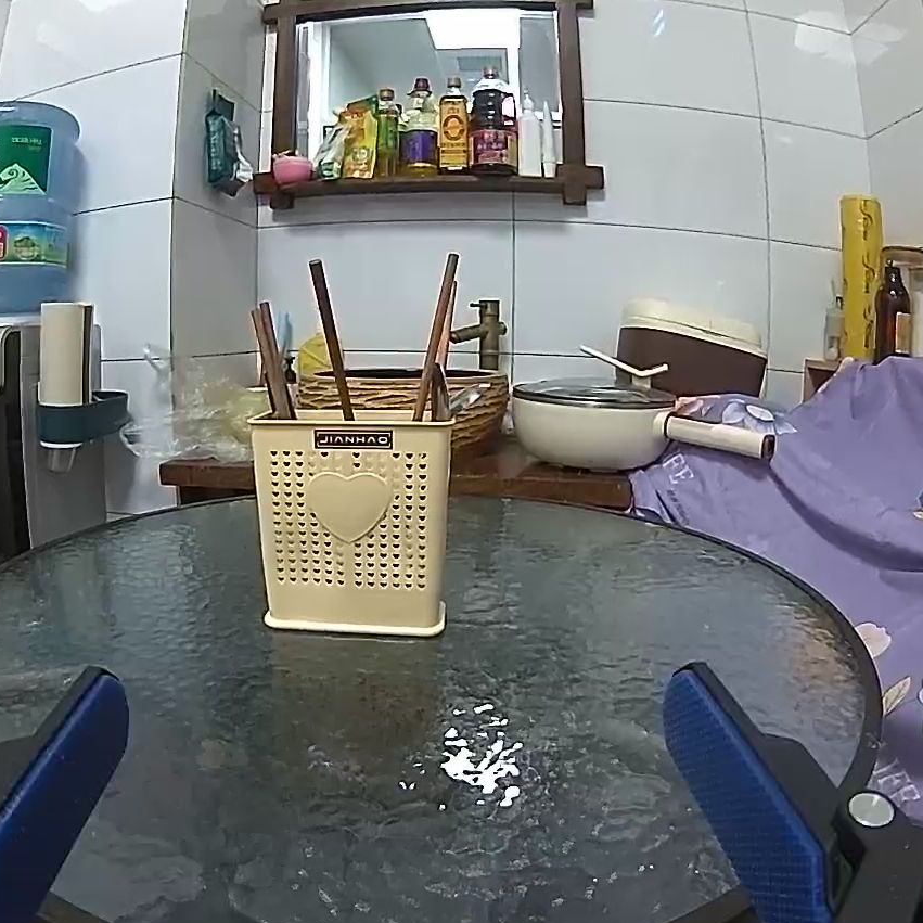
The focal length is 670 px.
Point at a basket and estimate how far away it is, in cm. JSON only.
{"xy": [348, 496], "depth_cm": 45.9}
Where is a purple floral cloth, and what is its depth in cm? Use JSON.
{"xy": [921, 515], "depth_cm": 68.8}
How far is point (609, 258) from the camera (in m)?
1.369
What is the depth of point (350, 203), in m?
1.446
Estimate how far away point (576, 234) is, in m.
1.371
